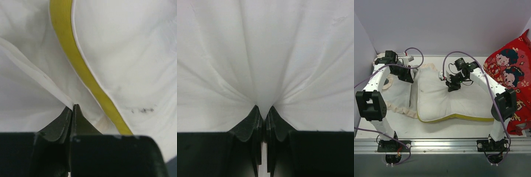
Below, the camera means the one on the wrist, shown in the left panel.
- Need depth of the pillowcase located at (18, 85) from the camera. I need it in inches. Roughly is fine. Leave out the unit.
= 8
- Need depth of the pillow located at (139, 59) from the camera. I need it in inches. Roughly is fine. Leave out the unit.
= 11
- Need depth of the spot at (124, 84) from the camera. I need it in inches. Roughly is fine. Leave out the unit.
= 11
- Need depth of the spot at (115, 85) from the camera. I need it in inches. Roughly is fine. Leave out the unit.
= 11
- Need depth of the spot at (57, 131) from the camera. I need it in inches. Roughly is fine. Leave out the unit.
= 3
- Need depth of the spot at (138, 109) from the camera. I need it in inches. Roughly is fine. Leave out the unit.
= 12
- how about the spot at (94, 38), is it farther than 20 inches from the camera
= no
